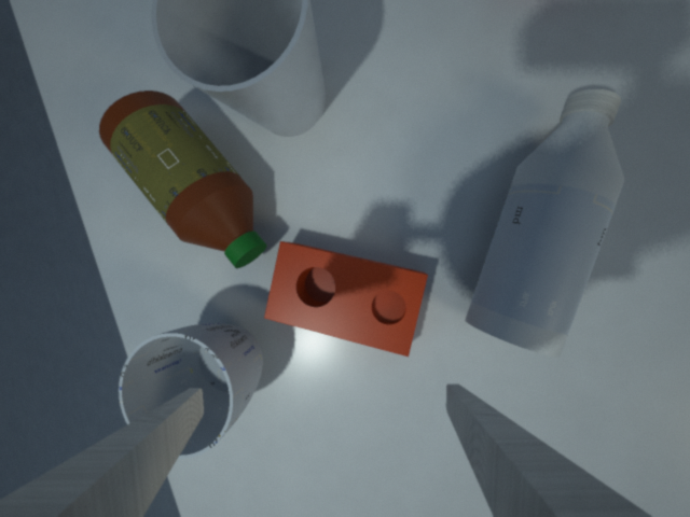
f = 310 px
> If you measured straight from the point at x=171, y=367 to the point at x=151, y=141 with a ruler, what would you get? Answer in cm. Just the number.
18
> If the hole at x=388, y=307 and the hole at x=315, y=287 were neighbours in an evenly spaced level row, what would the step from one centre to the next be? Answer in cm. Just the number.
6
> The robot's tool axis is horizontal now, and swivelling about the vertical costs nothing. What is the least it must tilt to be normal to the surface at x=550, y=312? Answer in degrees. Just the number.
80
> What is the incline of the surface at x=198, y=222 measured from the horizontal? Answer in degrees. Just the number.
37
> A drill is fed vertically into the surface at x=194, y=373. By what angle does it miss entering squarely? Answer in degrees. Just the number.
72
